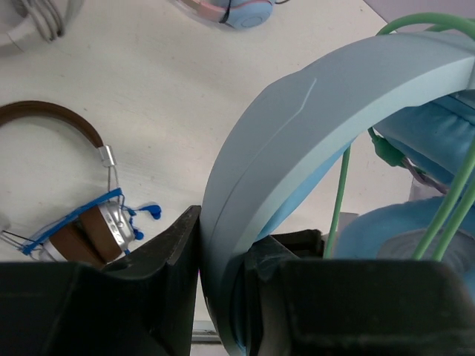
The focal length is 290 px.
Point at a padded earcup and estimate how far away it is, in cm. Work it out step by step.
Pixel: (93, 222)
Opposite edges: (90, 240), (109, 230)
Apparent span = sqrt((109 - 90)^2 + (240 - 230)^2) = 21 px
Actual span ≈ 2.3 cm
Distance from the camera = focal length * actual span / apparent span = 290 * 2.3 / 21 = 31.8 cm
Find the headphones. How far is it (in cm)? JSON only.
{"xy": [45, 22], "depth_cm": 30.1}
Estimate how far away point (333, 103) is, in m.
0.080
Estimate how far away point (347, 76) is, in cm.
8.2
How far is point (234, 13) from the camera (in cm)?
41.9
